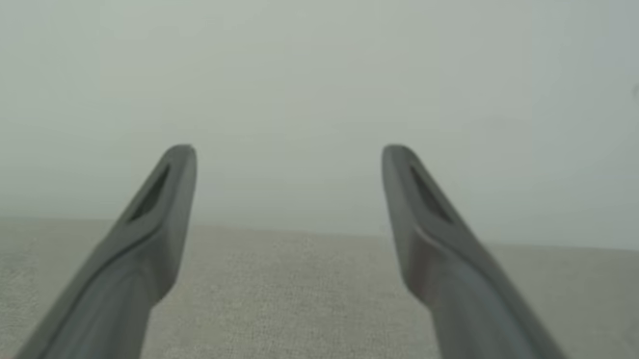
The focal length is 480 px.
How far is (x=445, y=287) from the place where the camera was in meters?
0.081

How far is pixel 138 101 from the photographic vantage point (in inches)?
26.95

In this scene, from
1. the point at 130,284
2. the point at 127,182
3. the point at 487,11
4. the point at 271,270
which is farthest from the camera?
the point at 127,182

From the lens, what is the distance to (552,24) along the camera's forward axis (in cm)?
56.7

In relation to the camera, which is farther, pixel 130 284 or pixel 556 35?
pixel 556 35

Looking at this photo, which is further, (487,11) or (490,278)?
(487,11)

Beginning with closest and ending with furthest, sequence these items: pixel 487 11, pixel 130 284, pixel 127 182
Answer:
pixel 130 284, pixel 487 11, pixel 127 182

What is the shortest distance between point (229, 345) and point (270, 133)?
14.71 inches

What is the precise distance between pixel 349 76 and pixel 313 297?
329 millimetres

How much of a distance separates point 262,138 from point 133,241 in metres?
0.603

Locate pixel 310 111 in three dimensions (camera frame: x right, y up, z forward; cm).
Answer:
(-1.3, 9.6, 65.1)

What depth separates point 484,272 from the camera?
78 millimetres

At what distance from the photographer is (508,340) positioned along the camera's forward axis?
69mm

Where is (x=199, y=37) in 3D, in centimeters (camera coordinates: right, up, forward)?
(-16.8, 20.0, 63.3)

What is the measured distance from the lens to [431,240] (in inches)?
3.31

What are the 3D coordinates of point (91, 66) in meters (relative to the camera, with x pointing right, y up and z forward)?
(-0.345, 0.170, 0.674)

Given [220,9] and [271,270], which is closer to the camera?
[271,270]

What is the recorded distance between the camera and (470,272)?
0.079 m

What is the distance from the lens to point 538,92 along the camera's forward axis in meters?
0.602

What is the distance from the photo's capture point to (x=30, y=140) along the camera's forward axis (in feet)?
2.440

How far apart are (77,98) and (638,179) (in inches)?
31.27

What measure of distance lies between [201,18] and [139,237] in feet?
1.978

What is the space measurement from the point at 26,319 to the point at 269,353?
8.02 inches
